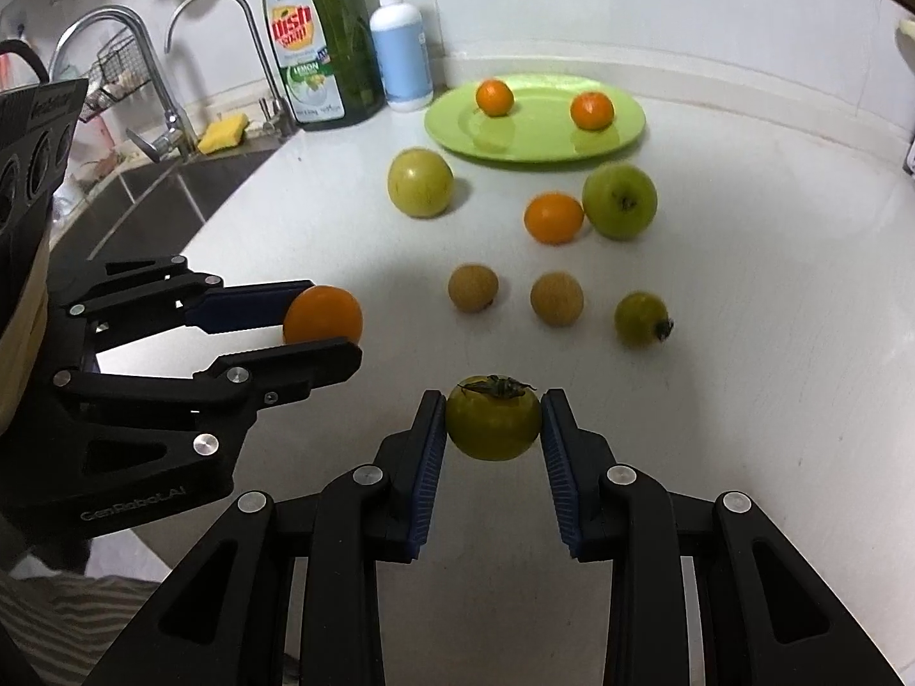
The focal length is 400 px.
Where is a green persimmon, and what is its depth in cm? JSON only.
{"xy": [493, 417], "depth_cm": 10.7}
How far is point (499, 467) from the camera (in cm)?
16.6
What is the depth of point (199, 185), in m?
0.556
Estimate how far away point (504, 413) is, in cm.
10.8
